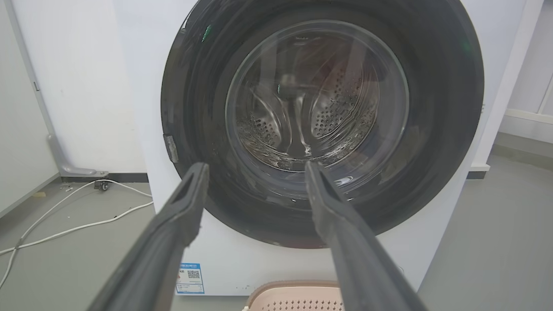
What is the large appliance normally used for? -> Washing clothes
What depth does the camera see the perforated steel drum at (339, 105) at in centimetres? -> 46.1
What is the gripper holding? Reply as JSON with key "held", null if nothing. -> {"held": null}
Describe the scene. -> A white front-loading washing machine with a dark round door stands on a grey floor, facing the camera. Two dark gripper fingers reach toward it from the bottom of the view, and part of a pale pink basket with holes shows between them. White cables lie on the floor to the left.
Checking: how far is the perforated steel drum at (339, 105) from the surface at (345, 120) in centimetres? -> 3.5
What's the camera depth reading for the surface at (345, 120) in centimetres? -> 47.9
